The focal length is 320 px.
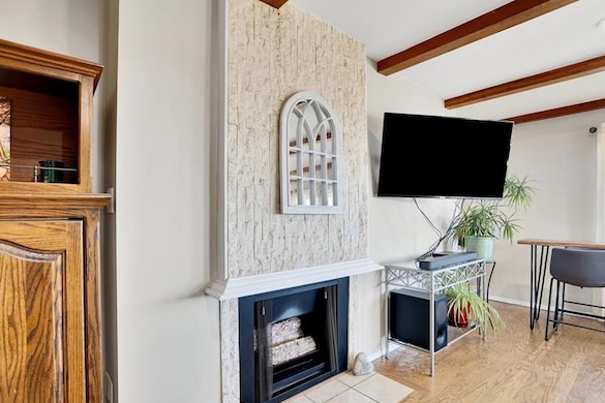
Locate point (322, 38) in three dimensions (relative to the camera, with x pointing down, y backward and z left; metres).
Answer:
(-1.11, -2.20, -0.13)

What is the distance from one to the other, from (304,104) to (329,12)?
641 millimetres

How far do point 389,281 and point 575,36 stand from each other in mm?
2221

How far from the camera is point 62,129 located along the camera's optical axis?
1407 mm

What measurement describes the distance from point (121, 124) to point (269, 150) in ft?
2.53

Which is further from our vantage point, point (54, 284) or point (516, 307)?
point (516, 307)

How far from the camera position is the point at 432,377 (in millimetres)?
2299

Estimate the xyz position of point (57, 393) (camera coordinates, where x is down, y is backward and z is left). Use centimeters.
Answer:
(64, -104, 81)

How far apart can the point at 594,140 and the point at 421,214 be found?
7.48ft

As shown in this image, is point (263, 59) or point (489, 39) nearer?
point (263, 59)

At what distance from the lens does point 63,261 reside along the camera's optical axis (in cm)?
105

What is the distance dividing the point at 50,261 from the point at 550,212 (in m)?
4.77

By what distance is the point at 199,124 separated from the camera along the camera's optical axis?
1.67 metres

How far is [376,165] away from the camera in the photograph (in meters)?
2.74

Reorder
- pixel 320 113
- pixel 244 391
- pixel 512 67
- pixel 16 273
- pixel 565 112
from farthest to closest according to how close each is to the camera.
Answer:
pixel 565 112
pixel 512 67
pixel 320 113
pixel 244 391
pixel 16 273

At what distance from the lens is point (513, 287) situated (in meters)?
4.14

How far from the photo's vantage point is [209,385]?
1638 millimetres

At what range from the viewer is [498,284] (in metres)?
4.27

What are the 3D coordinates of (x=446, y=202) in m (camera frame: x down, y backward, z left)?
(0.01, -3.48, -1.55)

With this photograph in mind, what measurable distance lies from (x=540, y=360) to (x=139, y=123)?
330 cm

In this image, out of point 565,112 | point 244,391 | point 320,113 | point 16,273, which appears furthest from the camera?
point 565,112

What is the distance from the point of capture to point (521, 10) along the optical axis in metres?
1.92
